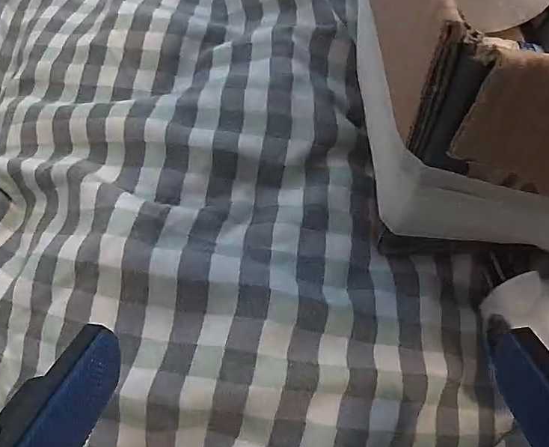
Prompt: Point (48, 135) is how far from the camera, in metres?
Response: 0.181 metres

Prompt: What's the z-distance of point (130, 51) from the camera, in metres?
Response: 0.198 metres

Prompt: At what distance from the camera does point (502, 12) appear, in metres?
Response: 0.166 metres

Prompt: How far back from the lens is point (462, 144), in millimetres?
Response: 88 millimetres

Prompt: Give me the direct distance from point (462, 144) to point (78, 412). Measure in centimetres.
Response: 9.7 centimetres

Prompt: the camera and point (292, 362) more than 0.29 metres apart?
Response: Nope

